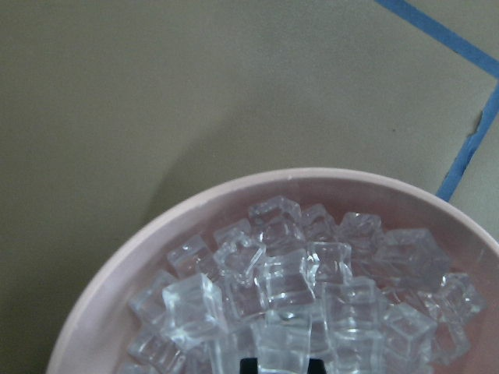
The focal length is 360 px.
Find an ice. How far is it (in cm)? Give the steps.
Location: (195, 319)
Edges: (178, 282), (203, 341)
Apparent size = sqrt((203 - 178)^2 + (341 - 282)^2) = 64 px
Physical size: about 2.9 cm
Distance from the camera = focal length * physical size / apparent size = 360 * 2.9 / 64 = 16.3 cm
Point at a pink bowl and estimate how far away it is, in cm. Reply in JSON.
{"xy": [99, 327], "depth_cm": 15.7}
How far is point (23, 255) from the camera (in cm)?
22.0
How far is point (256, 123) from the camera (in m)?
0.226
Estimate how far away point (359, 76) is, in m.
0.230
